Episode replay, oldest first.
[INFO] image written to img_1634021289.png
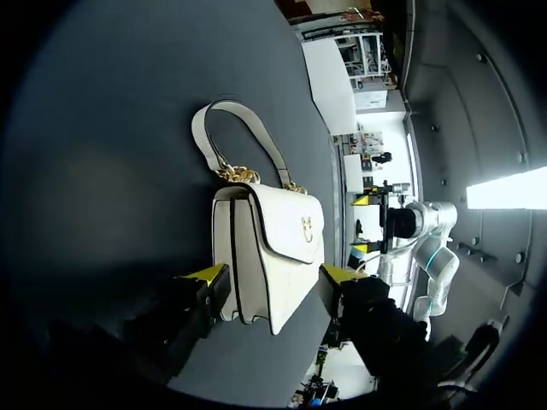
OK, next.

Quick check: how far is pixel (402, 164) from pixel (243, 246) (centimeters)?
About 509 centimetres.

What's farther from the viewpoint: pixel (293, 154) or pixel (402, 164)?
Pixel (402, 164).

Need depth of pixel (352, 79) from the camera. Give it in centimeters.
About 290 centimetres.

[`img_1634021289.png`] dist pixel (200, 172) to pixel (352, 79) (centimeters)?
About 418 centimetres.

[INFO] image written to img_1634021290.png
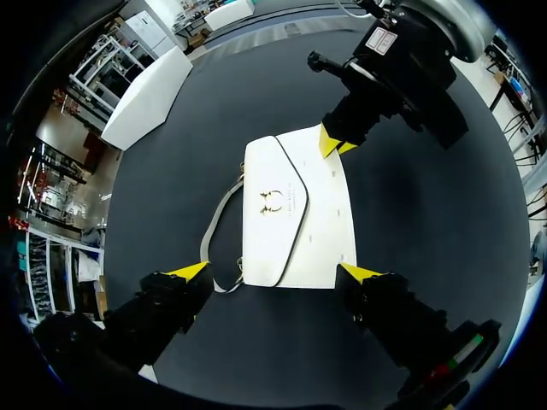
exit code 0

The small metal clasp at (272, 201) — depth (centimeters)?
About 22 centimetres.

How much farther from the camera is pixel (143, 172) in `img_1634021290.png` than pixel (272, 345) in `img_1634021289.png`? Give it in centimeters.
19 centimetres.

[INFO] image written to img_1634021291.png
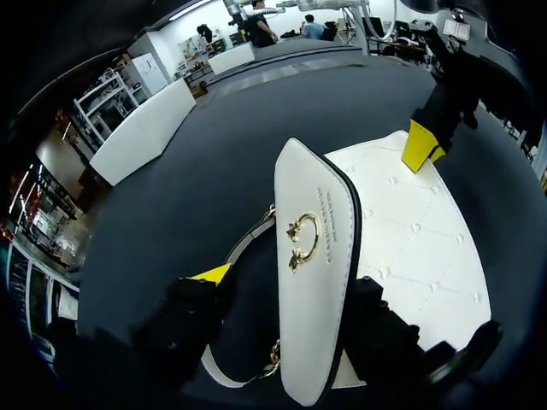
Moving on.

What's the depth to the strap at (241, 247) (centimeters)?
About 19 centimetres.

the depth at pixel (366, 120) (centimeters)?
About 27 centimetres.

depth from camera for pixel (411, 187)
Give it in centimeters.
About 12 centimetres.

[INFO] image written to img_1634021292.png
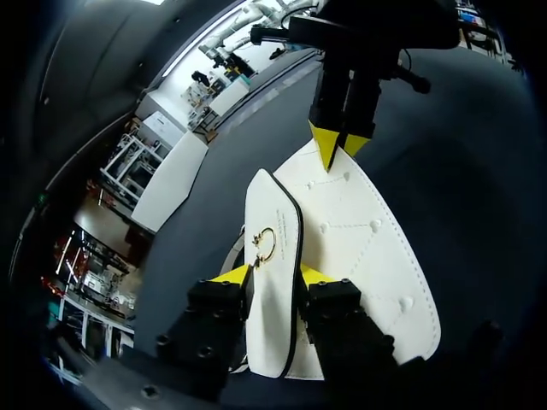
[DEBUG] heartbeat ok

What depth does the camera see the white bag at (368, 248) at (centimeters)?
About 9 centimetres.

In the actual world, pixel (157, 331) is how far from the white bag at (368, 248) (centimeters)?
About 47 centimetres.

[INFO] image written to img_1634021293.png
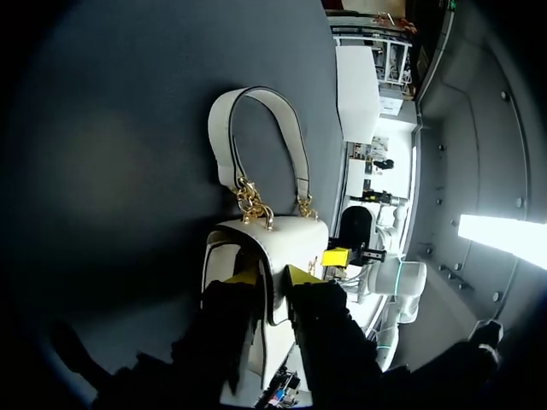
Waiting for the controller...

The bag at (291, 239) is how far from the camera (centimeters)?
About 13 centimetres.

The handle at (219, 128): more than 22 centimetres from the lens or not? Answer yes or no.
No.

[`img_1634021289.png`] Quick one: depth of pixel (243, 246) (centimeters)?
About 14 centimetres.

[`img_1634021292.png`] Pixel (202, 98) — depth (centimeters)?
About 390 centimetres.

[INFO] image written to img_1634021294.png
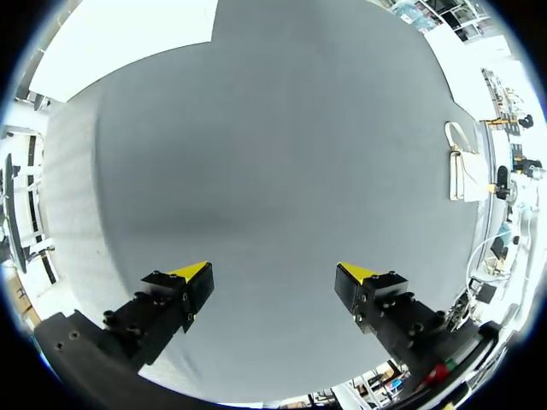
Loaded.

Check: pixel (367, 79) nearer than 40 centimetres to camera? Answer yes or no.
Yes.

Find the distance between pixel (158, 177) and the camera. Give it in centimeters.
About 21 centimetres.

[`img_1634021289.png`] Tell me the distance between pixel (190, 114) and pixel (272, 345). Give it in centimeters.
About 35 centimetres.

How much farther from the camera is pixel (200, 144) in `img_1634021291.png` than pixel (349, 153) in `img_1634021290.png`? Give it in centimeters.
12 centimetres.

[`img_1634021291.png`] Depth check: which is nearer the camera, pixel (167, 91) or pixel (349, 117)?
Pixel (349, 117).

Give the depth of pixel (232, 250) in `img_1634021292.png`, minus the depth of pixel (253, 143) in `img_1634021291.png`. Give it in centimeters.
-6 centimetres.

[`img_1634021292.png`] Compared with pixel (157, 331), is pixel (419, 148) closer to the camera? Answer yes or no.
Yes.

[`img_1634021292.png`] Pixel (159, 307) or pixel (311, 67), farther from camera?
Pixel (311, 67).

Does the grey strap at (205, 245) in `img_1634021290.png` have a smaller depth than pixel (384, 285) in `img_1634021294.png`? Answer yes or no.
No.

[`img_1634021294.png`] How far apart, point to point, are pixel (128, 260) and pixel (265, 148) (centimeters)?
About 29 centimetres.

